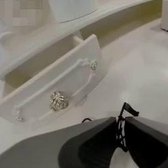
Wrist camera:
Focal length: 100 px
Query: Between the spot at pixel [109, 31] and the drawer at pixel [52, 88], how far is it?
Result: 24.6 centimeters
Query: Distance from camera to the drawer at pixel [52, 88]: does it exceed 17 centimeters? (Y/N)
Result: N
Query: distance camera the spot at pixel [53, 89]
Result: 13.3 centimeters
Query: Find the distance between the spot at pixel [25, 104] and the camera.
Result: 13.0 centimeters
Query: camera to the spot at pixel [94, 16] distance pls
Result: 15.7 centimeters
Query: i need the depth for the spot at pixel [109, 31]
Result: 27.7 centimeters
